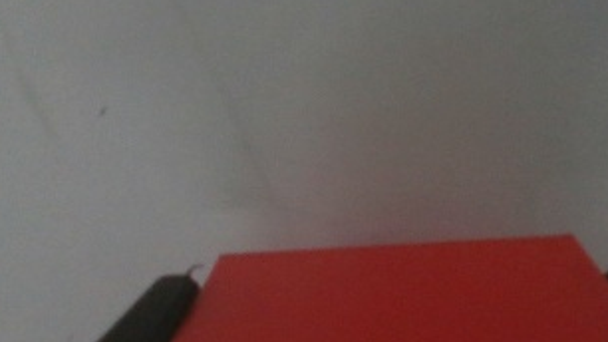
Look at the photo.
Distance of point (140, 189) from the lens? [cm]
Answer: ~14.2 cm
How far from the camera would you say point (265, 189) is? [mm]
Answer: ~141 mm
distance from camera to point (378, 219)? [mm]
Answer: ~141 mm
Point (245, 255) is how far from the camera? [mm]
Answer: ~139 mm
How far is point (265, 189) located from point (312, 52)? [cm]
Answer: ~2.3 cm
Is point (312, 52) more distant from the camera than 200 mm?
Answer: No
